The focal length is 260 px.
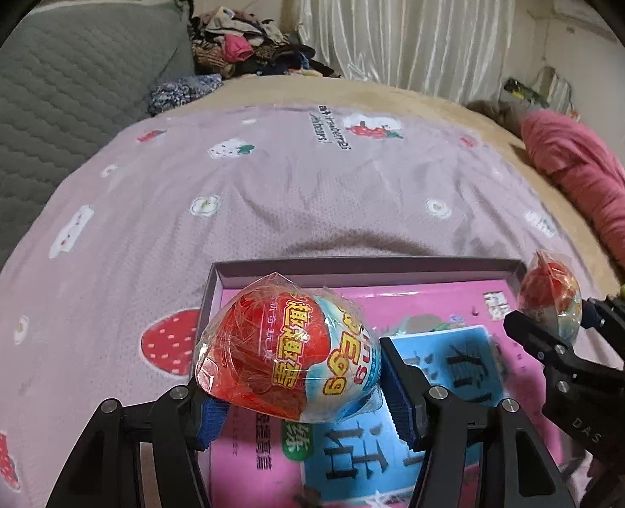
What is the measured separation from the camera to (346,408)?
0.257 feet

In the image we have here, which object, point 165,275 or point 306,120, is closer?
point 165,275

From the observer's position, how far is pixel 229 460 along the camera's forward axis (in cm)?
11.5

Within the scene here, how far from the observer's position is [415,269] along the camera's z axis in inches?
8.21

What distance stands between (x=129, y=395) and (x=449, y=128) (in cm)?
80.3

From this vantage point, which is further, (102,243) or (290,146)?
(290,146)

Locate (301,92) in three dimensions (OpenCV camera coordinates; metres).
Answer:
(-0.036, -0.544, 0.747)

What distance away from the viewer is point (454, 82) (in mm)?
1853

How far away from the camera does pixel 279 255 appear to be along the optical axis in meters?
0.224

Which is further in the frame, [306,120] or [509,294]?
[306,120]

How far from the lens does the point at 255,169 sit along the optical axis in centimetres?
31.7

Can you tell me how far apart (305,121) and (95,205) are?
0.403m

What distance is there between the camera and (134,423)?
5.2 cm

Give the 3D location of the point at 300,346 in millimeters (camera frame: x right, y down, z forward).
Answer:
(-4, 28, 74)

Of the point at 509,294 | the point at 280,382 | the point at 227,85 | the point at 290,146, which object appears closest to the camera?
the point at 280,382

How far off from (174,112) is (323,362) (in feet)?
2.776

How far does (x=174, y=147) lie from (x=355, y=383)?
1.489 ft

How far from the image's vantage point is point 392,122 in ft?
1.718

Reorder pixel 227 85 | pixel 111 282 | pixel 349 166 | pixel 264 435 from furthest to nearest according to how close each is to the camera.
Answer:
pixel 227 85 → pixel 349 166 → pixel 111 282 → pixel 264 435

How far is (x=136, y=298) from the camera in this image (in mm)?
184

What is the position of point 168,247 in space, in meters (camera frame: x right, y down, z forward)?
(-0.139, -0.009, 0.223)

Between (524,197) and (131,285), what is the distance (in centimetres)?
61.0

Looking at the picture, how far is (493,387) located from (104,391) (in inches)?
12.02
